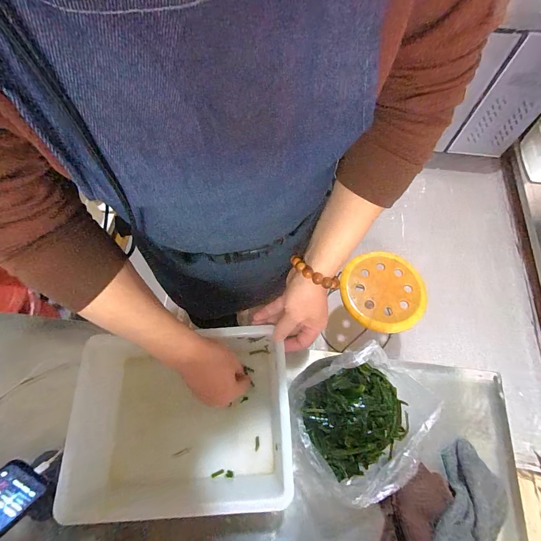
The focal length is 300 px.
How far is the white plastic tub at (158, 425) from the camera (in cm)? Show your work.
Edges: (67, 428), (291, 428)
True size ~ 35.5 cm
Apparent size = 291 - 67 = 224 px
Distance from the camera = focal length * true size / apparent size = 300 * 35.5 / 224 = 47.5 cm
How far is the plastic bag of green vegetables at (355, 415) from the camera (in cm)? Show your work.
Edges: (367, 345), (366, 508)
True size ~ 22.8 cm
Apparent size = sqrt((367 - 366)**2 + (508 - 345)**2) = 163 px
Distance from the camera = focal length * true size / apparent size = 300 * 22.8 / 163 = 42.0 cm
